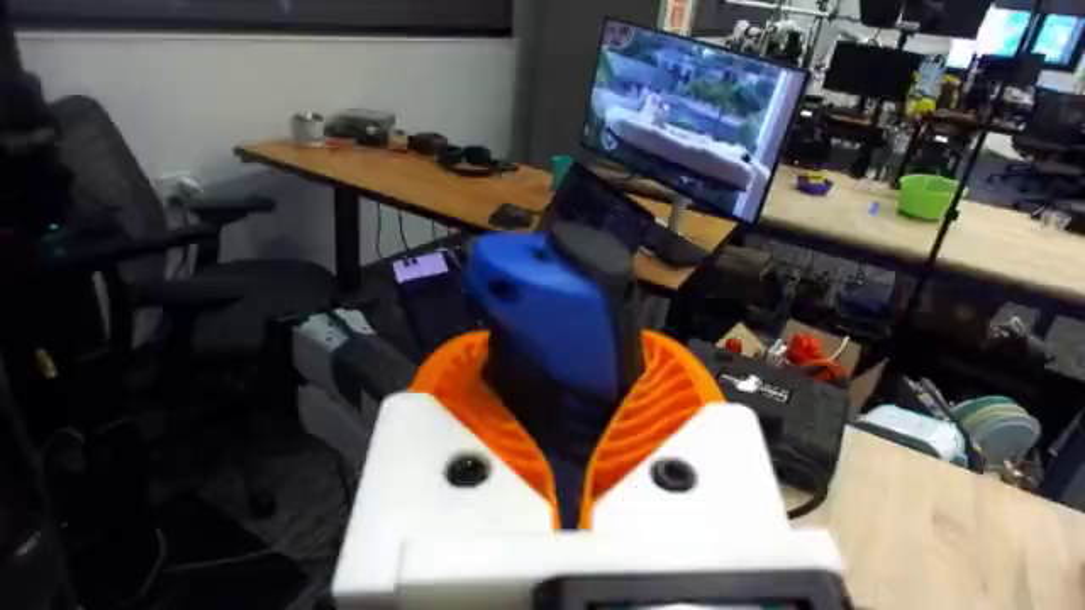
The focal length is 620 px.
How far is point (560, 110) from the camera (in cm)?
338.6
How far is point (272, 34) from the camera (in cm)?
227.8
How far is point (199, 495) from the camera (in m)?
1.77
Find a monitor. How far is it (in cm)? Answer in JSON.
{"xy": [690, 107], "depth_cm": 156.6}
